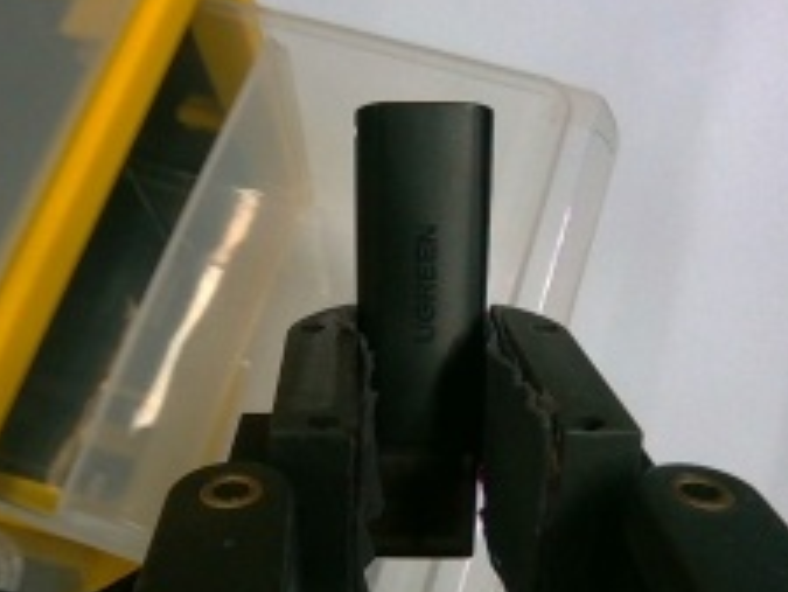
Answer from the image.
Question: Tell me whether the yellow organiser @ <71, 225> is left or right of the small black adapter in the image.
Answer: left

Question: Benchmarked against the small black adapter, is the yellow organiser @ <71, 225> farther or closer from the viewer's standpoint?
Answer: farther

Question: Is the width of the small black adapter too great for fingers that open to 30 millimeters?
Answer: nope

